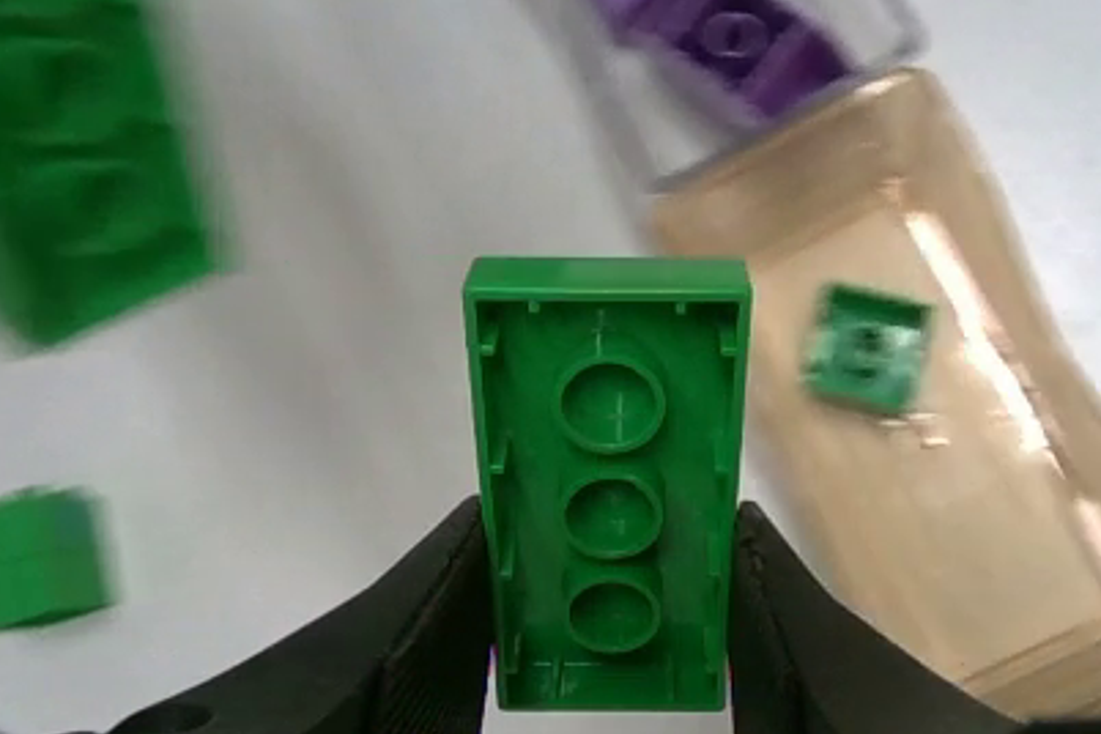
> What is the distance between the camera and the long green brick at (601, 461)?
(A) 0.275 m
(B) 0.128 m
B
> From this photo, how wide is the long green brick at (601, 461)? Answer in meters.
0.030 m
